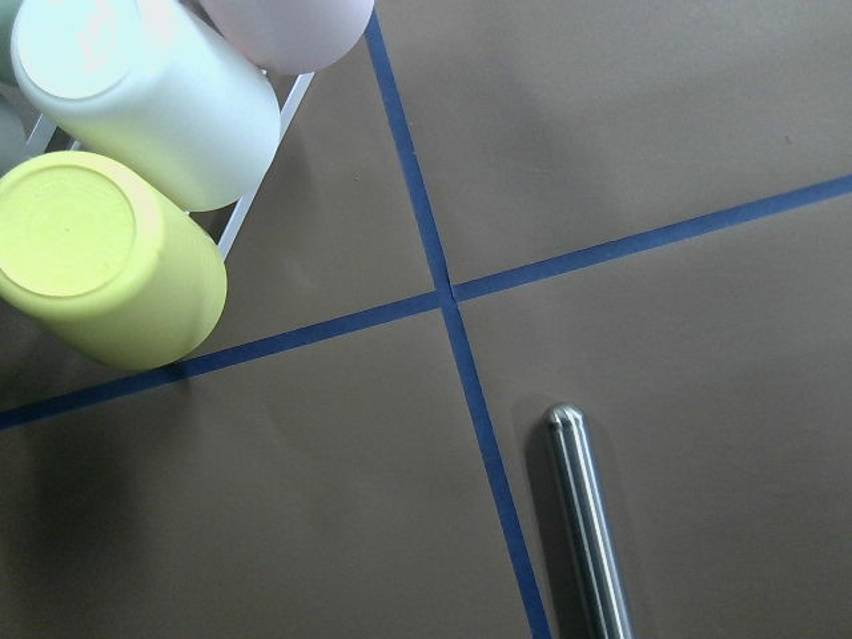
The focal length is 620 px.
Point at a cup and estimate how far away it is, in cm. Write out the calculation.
Location: (104, 260)
Edges: (52, 332), (152, 188)
Apparent size = sqrt((152 - 52)^2 + (332 - 188)^2) = 175 px
Actual size: about 5.8 cm
Depth = focal length * actual size / apparent size = 620 * 5.8 / 175 = 20.5 cm
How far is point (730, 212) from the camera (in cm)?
34.1
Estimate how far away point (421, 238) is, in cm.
34.9
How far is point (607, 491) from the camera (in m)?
0.336
